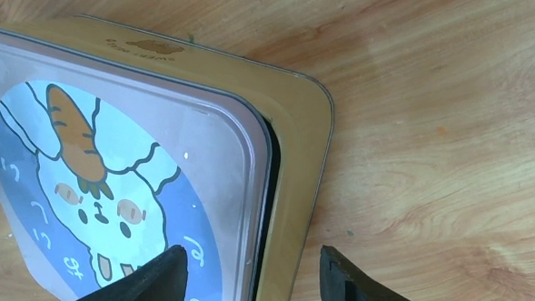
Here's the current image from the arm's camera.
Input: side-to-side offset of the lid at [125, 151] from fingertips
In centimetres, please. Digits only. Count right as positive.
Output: -5.6
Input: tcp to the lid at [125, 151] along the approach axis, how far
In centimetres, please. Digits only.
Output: 4.5
